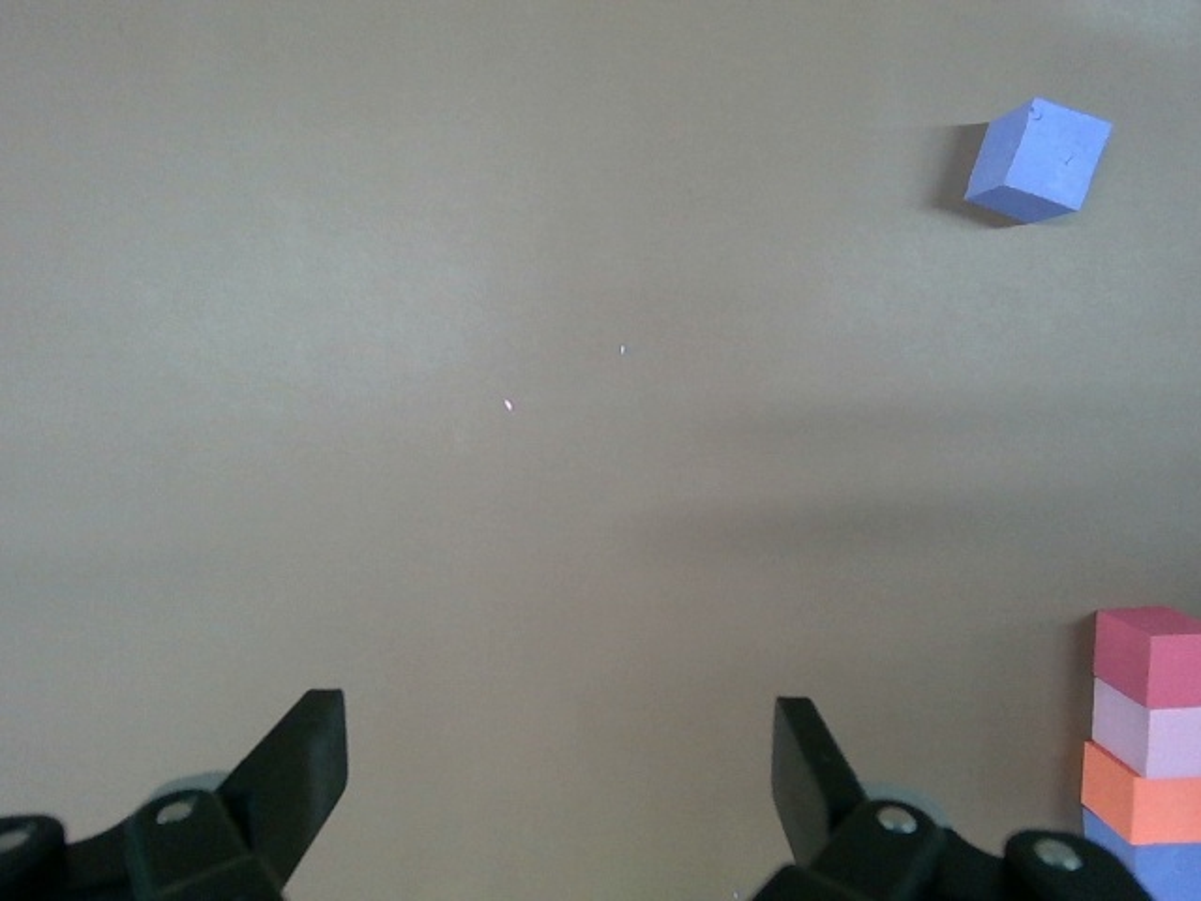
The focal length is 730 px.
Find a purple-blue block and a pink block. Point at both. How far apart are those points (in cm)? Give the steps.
Purple-blue block: pixel (1040, 151), depth ≈ 50.7 cm
Pink block: pixel (1149, 646), depth ≈ 55.4 cm
Gap across the image ≈ 37.8 cm
Depth gap = 55.4 − 50.7 = 4.7 cm
Distance = √(gap across the image² + depth gap²) = √(37.8² + 4.7²) = 38.1 cm
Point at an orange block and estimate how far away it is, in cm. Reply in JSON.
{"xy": [1149, 811], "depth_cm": 57.1}
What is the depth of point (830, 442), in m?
0.593
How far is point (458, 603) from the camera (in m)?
0.604
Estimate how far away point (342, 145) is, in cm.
54.9
